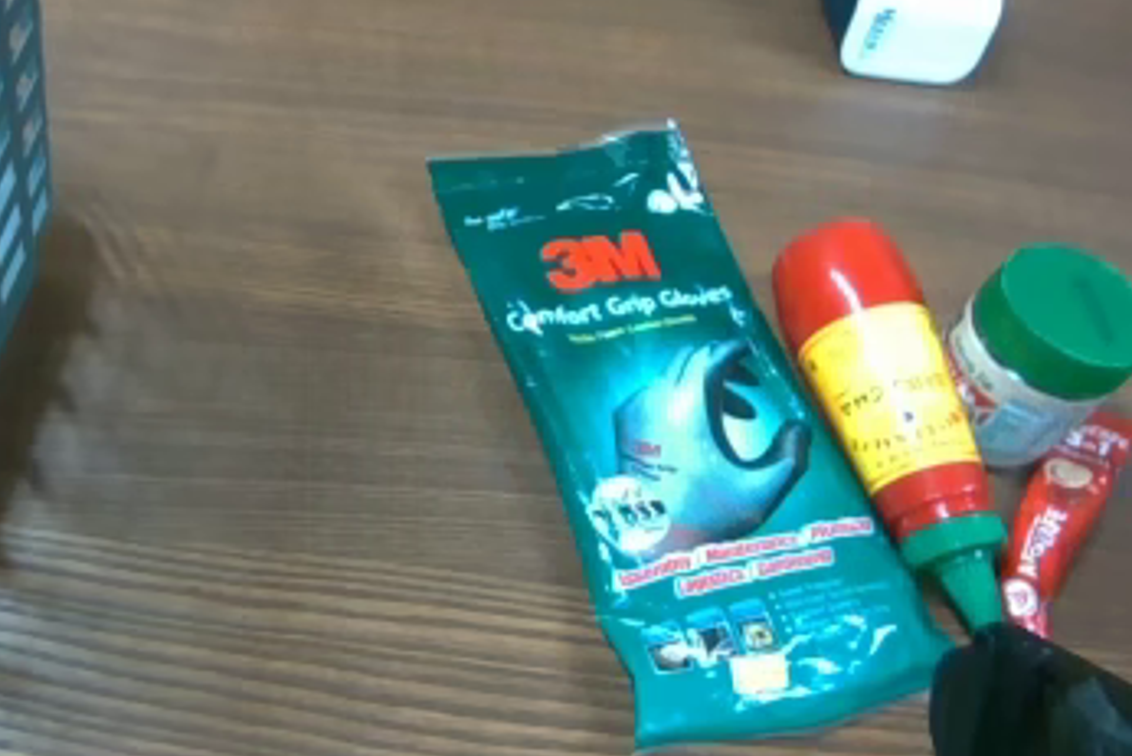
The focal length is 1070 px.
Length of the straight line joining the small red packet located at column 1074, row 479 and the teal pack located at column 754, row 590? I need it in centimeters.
17.4 centimeters
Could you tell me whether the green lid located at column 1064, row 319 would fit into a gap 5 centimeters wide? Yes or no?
No
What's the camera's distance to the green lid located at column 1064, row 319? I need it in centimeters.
42.6 centimeters
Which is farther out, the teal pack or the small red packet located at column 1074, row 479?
The small red packet
